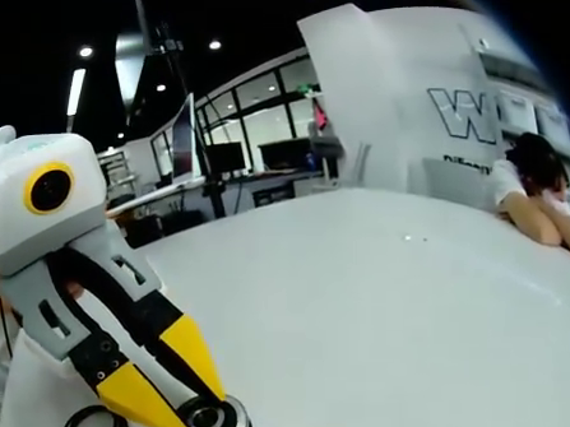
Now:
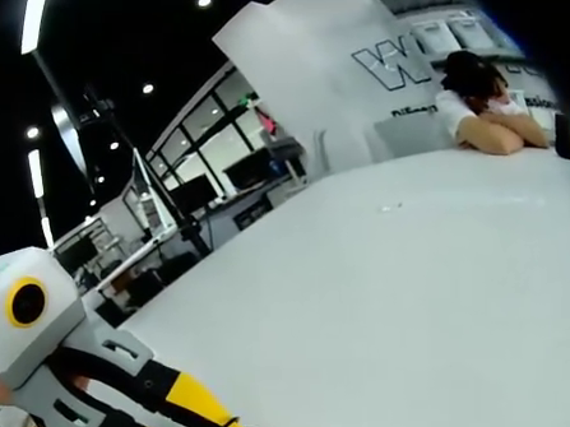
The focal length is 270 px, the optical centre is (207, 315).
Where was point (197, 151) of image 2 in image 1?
[240, 118]
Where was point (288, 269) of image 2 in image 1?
[300, 257]
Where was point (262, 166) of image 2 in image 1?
[298, 154]
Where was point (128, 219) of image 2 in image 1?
[149, 162]
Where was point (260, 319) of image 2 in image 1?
[260, 294]
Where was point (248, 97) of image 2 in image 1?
[309, 87]
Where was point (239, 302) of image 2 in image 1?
[241, 271]
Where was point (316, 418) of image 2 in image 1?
[296, 410]
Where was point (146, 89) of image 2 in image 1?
[212, 45]
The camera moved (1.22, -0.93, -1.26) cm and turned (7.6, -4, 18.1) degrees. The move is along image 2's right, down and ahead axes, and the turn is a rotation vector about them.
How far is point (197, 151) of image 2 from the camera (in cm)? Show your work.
Same point in image 1: (240, 118)
Lens distortion: too large to triangulate
Depth by eye: about 323.7 cm
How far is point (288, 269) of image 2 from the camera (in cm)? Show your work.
Same point in image 1: (300, 257)
Lens distortion: too large to triangulate
Depth by eye: about 34.5 cm
